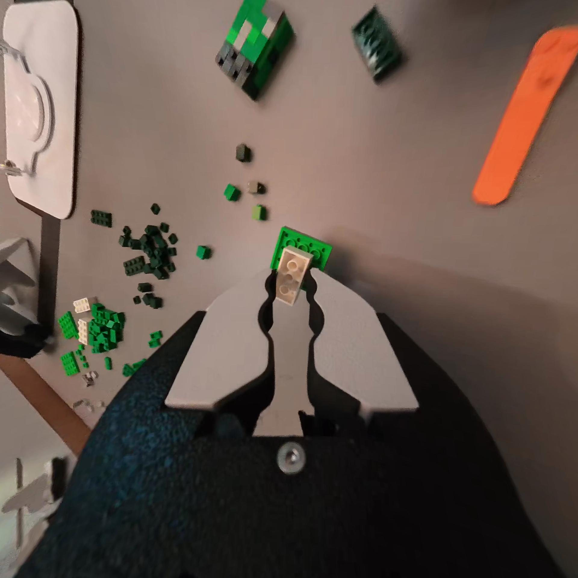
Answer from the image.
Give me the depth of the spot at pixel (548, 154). 12.1 cm.
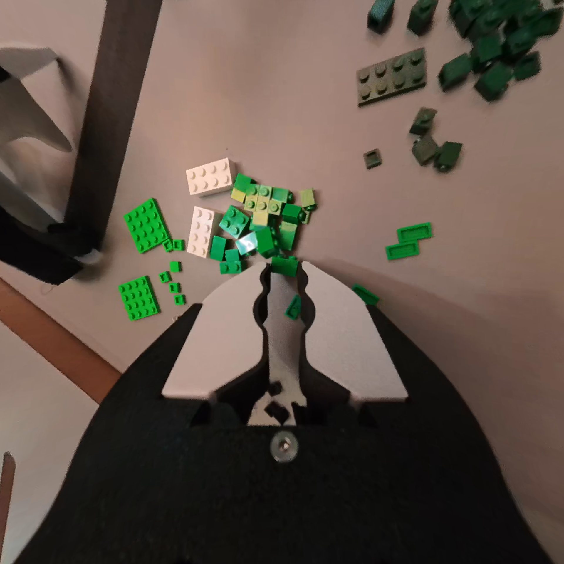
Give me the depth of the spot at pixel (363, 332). 8.3 cm.
